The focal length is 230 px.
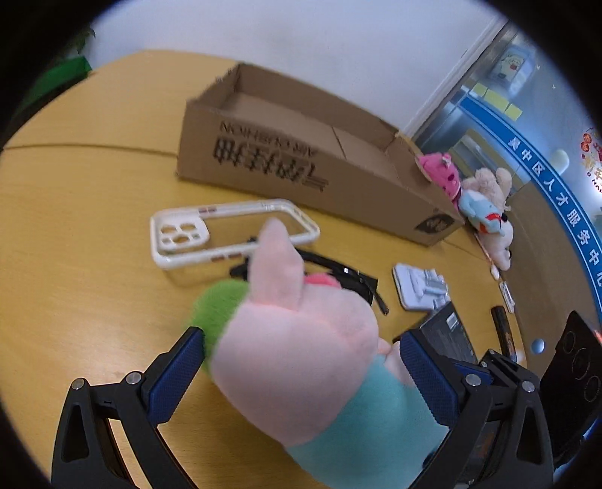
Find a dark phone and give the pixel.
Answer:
(504,331)

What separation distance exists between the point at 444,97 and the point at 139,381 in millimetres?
1358

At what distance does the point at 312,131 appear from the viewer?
41.6 cm

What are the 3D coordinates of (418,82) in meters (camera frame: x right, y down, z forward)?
(0.542, -0.829, 0.738)

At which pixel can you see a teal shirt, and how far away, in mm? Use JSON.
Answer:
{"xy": [376, 432], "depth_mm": 95}

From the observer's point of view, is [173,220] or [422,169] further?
[422,169]

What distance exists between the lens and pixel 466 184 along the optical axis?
65.8 centimetres

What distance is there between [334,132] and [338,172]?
0.316 m

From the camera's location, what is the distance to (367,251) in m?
0.293

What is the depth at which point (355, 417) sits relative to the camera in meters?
0.099

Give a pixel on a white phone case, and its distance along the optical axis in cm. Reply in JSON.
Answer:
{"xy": [230, 233], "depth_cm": 21.3}

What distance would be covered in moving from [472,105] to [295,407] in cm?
129.7

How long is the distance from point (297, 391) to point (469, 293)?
461 millimetres

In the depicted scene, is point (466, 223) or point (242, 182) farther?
point (466, 223)

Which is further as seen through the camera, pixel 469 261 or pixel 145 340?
pixel 469 261

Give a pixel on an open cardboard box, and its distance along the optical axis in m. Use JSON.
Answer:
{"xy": [301, 158], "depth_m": 0.215}

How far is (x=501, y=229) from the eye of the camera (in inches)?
20.34

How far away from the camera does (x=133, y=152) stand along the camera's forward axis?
0.678 ft

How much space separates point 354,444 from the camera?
0.093 metres

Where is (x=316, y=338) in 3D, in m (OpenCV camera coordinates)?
(0.007, 0.037, 0.108)

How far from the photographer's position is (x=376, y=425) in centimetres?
9.6
